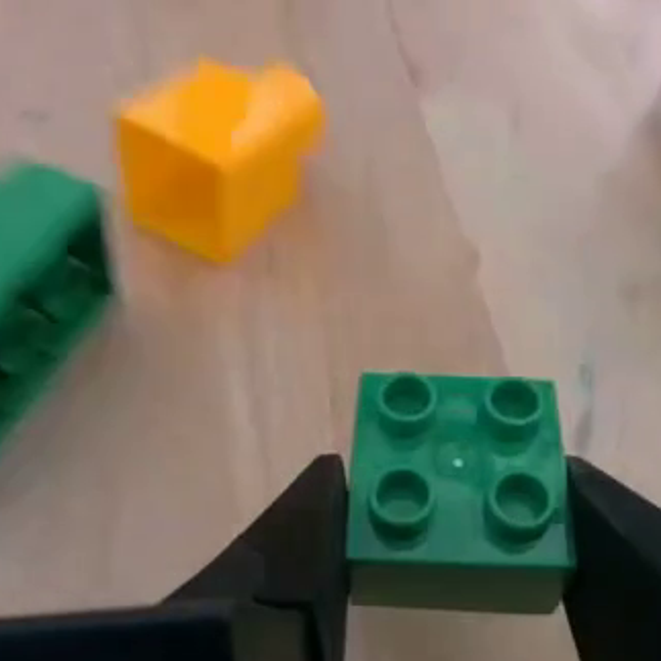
Input: Rotate this picture by 180°. Which side is the yellow plastic brick at (217, 152) on relative to the small green four-stud plastic brick at (461, 492), left or right? Format: JSON
Output: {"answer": "right"}
Input: In 'the small green four-stud plastic brick at (461, 492) is ___ the camera than the yellow plastic brick at (217, 152)', which phrase, closer to or farther from, would make the sentence right? Format: JSON
Output: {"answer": "closer to"}
Input: Leaving out the nearer of the yellow plastic brick at (217, 152) and the small green four-stud plastic brick at (461, 492) to the camera, is the yellow plastic brick at (217, 152) the one left? Format: JSON
Output: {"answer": "yes"}
Input: From the camera's viewpoint, would 'go right of the small green four-stud plastic brick at (461, 492)' be a good hint for finding the yellow plastic brick at (217, 152)? Format: JSON
Output: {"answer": "no"}
